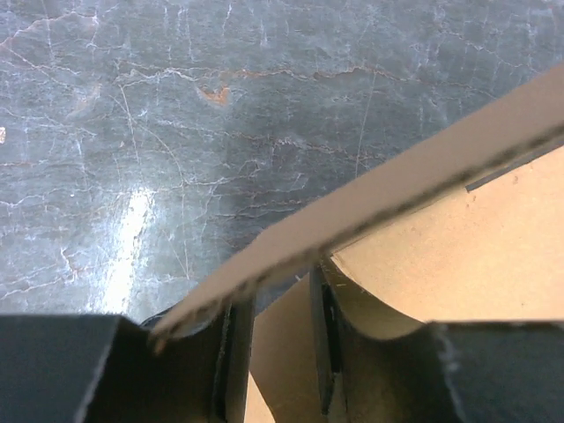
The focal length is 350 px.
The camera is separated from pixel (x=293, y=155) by 23.8 cm.
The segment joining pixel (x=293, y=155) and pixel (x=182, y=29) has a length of 10.5 cm.
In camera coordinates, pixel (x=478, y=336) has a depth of 3.3 cm.
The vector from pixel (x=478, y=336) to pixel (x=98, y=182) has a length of 22.5 cm.
